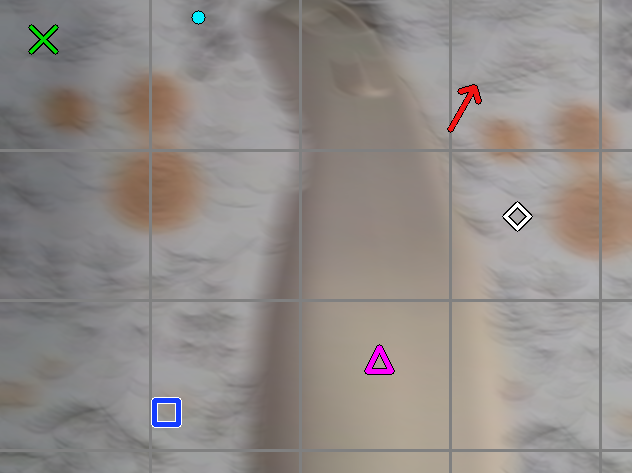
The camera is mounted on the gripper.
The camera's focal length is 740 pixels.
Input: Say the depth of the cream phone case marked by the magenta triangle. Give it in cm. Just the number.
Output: 6.4
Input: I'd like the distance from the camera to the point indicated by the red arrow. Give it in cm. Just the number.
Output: 34.7
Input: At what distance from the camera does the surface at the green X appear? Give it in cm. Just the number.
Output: 34.8
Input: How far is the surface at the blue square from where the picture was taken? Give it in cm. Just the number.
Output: 32.8
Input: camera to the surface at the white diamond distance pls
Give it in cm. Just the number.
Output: 33.9
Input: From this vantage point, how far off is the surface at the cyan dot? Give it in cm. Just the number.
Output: 35.0
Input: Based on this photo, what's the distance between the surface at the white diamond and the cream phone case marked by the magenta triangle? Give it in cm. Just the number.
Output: 29.0
